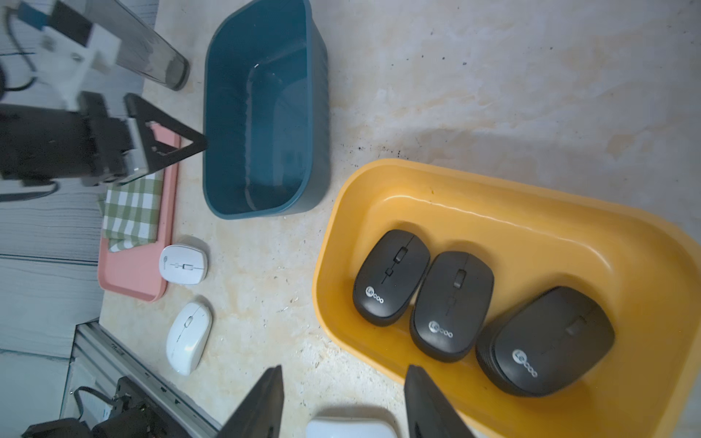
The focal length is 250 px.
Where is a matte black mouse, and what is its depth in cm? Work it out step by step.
Location: (393, 268)
Edges: (367, 319), (411, 233)
Span in the image = sqrt((411 - 367)^2 + (319 - 233)^2) = 97 px
Real span ≈ 9.0 cm
Depth = focal length * real span / span in the image = 250 * 9.0 / 97 = 23.2 cm
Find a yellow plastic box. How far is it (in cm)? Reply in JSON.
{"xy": [548, 238], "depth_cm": 21.1}
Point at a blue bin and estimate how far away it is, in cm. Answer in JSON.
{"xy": [266, 172], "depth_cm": 34.4}
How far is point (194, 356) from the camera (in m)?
0.367
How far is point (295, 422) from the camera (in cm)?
30.7
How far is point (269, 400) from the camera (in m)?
0.075
